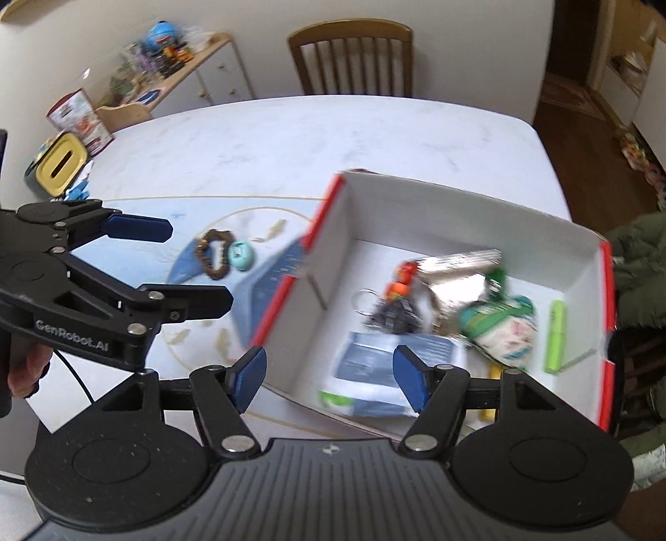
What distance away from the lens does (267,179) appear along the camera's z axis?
1.478ft

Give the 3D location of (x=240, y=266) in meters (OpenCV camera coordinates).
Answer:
(-0.115, -0.025, 0.366)

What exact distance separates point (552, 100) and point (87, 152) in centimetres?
267.2

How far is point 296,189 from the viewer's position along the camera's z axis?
0.428 metres

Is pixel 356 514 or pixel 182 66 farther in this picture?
pixel 182 66

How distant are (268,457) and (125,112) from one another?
43.88 inches

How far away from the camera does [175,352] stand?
0.342 metres

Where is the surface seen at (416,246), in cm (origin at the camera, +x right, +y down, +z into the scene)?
(9.0, -4.5, 33.4)

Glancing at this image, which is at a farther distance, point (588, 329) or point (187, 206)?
point (187, 206)

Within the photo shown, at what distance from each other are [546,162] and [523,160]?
4.6cm

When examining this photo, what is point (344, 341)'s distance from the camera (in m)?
0.313

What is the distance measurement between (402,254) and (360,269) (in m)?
0.051

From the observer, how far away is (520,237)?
25.7 cm

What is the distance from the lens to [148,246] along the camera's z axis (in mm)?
433

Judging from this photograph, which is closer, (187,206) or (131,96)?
(187,206)

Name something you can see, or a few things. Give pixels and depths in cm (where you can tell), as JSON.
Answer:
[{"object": "box", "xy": [457, 217], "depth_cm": 27.5}, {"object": "brown bead bracelet", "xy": [214, 254]}, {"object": "silver foil packet", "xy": [451, 277], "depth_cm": 28.5}, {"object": "white table", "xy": [312, 137], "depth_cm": 48.5}, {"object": "light blue mat", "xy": [125, 266], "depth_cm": 42.3}, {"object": "green tube", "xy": [555, 337], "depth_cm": 25.8}]

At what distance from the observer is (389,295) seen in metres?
0.308

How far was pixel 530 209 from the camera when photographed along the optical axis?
0.753 feet
